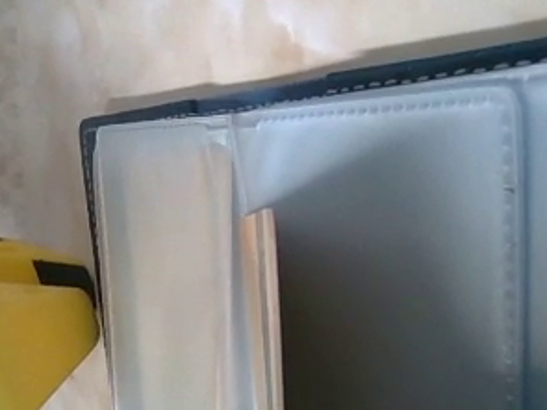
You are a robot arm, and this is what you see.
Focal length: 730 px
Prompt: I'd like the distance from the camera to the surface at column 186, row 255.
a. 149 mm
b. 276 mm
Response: a.

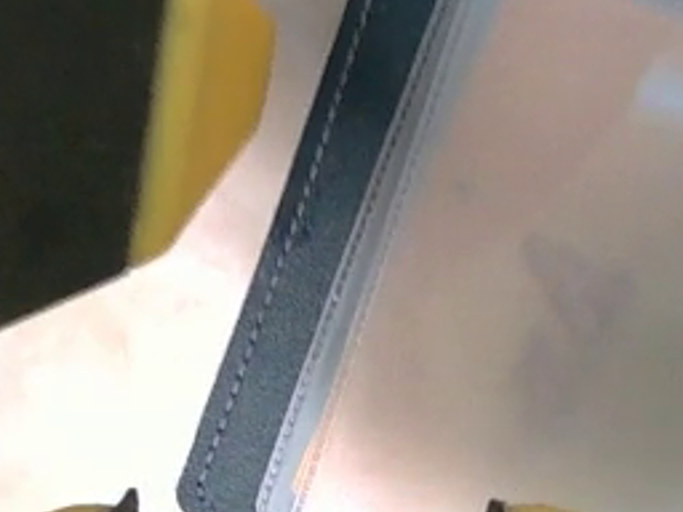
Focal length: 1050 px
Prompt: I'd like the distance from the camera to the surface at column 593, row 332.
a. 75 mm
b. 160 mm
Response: b.

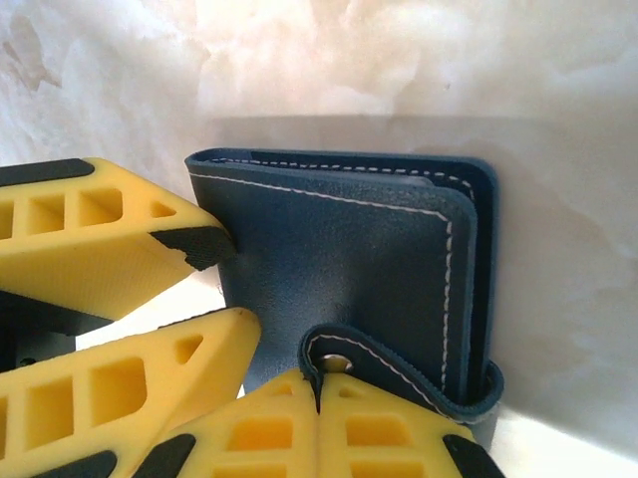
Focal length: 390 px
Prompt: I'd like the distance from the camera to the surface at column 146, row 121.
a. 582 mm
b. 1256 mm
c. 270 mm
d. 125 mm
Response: d.

